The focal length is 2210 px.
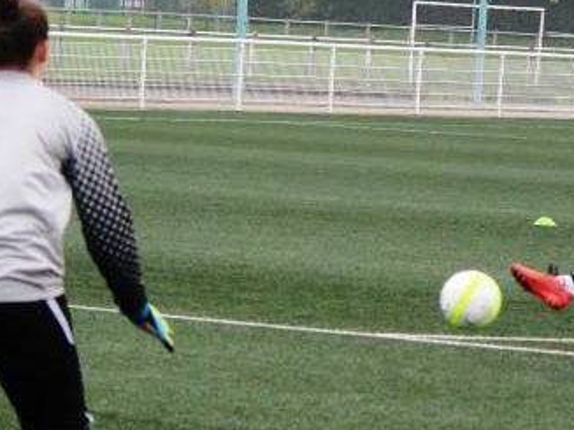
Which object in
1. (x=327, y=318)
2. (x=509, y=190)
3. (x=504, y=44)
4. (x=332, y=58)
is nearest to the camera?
(x=327, y=318)

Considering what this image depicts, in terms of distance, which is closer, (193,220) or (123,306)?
(123,306)

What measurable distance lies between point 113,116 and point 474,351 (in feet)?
76.1

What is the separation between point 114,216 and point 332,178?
16.8 m

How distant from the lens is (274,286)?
13017 mm

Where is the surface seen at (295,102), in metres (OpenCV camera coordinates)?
(0.16, -2.06, 40.62)

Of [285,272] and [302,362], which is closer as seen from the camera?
[302,362]

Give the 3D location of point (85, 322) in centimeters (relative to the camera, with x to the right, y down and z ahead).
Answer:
(-103, 55, 1130)

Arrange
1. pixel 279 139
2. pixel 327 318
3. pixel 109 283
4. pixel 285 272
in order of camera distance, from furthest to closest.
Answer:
1. pixel 279 139
2. pixel 285 272
3. pixel 327 318
4. pixel 109 283

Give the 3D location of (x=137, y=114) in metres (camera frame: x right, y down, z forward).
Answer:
(-2.31, -1.55, 34.27)

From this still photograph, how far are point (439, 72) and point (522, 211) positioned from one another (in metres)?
26.1

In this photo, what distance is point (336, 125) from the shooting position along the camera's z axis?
34.2 m

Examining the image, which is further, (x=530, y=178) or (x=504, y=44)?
(x=504, y=44)

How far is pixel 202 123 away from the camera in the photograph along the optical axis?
106 ft

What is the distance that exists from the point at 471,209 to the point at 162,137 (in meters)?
9.59

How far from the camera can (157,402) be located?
28.9ft

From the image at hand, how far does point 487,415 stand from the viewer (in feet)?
28.7

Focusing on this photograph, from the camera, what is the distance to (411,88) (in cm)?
4332

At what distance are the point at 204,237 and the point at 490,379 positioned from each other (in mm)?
6378

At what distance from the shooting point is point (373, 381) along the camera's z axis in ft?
31.3

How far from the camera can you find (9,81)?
578 cm

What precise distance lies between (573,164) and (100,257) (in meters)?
21.3

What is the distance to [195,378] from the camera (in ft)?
31.2
